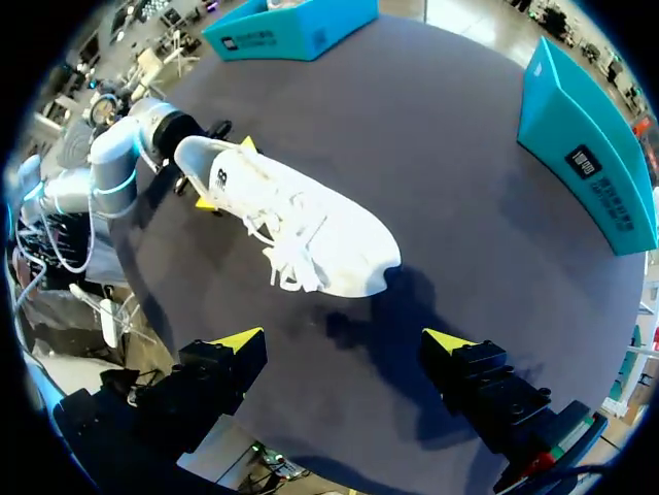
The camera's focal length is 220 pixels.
Can you measure the spot at x=381, y=380 to the spot at x=209, y=349? Measure in centimetres. -> 21.8 centimeters
From the camera, how far is the spot at x=373, y=249? Measure in centimetres. -> 19.0 centimeters
Determine whether the spot at x=381, y=380 is located at a distance greater than 9.9 centimeters from the camera. Yes or no? -> yes
What is the depth value of the spot at x=339, y=199? Measure in centimetres. -> 20.0 centimeters
Estimate how far the spot at x=229, y=140 lies from the spot at x=359, y=152 in the physical scene. Measure in centimetres. -> 24.0 centimeters
What's the depth to the spot at x=209, y=349? Measure in centimetres. -> 7.6 centimeters
Pick the nearer of the spot at x=359, y=152 and the spot at x=229, y=140. -> the spot at x=359, y=152
